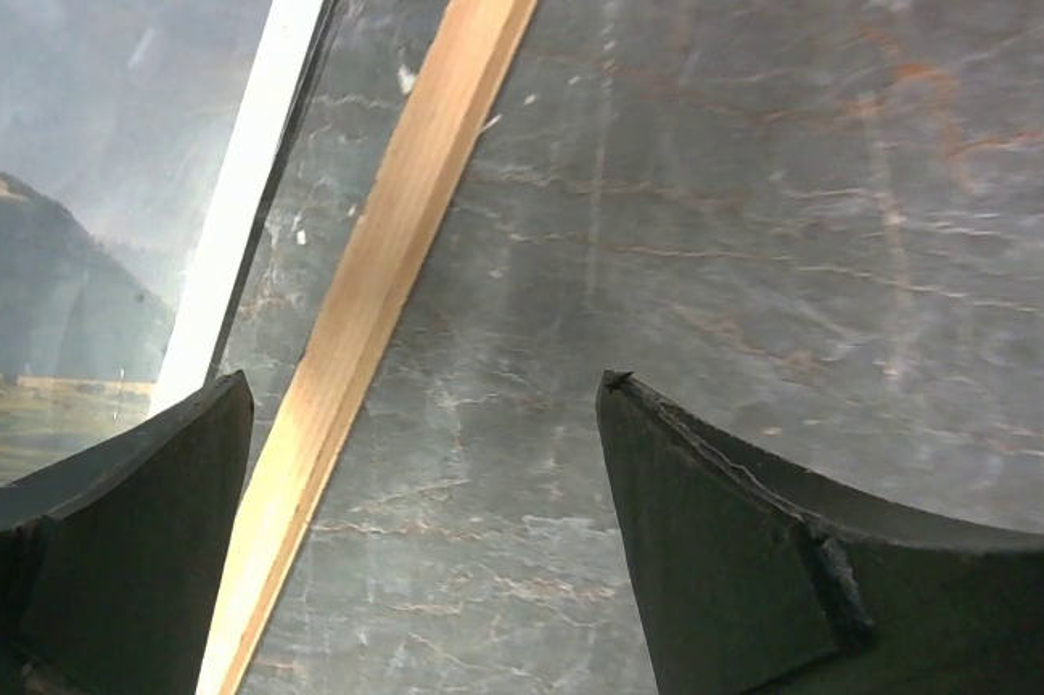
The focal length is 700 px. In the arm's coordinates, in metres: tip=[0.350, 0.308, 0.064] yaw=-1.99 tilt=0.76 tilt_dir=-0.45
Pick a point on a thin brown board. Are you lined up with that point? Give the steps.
Thin brown board: at (261, 526)
Going straight down, the gripper lands at: (421, 349)
Gap right in the picture ≈ -0.048 m
Gap up in the picture ≈ -0.053 m
Picture right, in the arm's axes = (cos(yaw), sin(yaw)) = (cos(-1.99), sin(-1.99)) = (-0.407, -0.913)
Picture up, in the arm's axes = (-sin(yaw), cos(yaw)) = (0.913, -0.407)
Move = gap right · picture right + gap up · picture up = -0.048 · (-0.407, -0.913) + (-0.053) · (0.913, -0.407) = (-0.029, 0.065) m
New position = tip + move = (0.350, 0.308) + (-0.029, 0.065) = (0.321, 0.373) m
Length of the move = √((-0.029)² + 0.065²) = 0.071 m
Lined up (within 0.02 m)? 0.071 ≥ 0.02, so no
